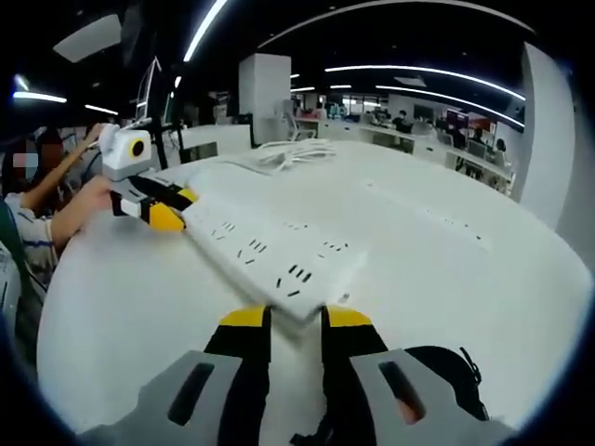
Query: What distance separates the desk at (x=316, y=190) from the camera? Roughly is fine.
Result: 327 millimeters.
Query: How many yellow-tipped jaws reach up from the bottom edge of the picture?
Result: Two jaws
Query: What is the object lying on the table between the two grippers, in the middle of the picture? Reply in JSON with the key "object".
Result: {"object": "white power strip"}
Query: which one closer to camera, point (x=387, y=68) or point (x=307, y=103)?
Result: Point (x=387, y=68).
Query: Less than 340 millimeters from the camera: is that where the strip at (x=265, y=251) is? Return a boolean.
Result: True
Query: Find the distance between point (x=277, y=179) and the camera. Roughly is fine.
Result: 375 millimeters.
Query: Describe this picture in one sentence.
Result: A gripper's yellow-tipped jaws are at the end of a white power strip on a white table, with another yellow-tipped gripper held by a person on the left and an office in the background.
